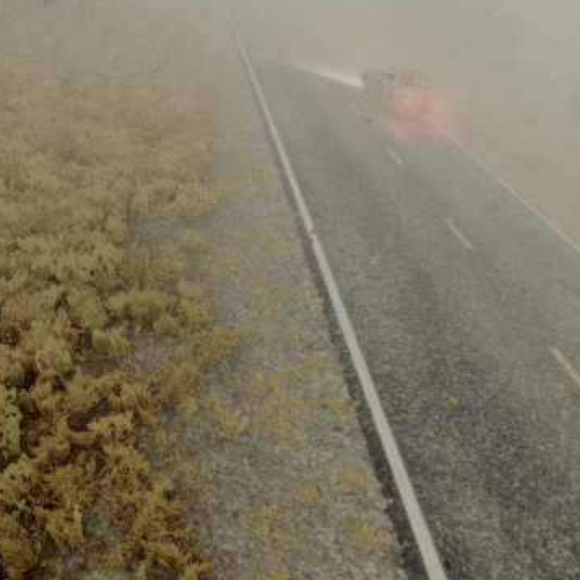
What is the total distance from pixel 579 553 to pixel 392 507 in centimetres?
201

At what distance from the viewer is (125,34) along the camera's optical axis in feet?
77.8

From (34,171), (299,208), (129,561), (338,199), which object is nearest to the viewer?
(129,561)

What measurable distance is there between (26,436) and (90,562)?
72.6 inches

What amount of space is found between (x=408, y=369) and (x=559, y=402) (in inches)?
89.0

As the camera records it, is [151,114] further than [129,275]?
Yes

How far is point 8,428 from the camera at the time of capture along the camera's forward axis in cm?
500

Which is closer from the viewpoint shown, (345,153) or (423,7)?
(345,153)

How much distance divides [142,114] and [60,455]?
438 inches

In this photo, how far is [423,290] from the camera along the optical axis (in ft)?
33.3

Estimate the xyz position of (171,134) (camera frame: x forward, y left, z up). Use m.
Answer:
(14.08, 3.19, 3.98)

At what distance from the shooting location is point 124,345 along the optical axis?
671 cm

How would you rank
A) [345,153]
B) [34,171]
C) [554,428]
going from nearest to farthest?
[554,428], [34,171], [345,153]

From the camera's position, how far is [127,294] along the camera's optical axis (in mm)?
7553

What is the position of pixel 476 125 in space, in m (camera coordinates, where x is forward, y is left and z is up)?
(23.91, -7.32, 6.39)

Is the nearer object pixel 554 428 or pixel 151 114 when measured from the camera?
pixel 554 428

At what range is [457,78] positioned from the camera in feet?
111

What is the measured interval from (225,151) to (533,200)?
31.4 ft

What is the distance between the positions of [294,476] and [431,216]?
9.14 meters

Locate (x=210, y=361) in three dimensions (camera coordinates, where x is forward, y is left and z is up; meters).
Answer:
(7.17, 1.14, -1.02)

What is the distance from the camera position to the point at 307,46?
105ft

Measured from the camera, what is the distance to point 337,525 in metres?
5.44
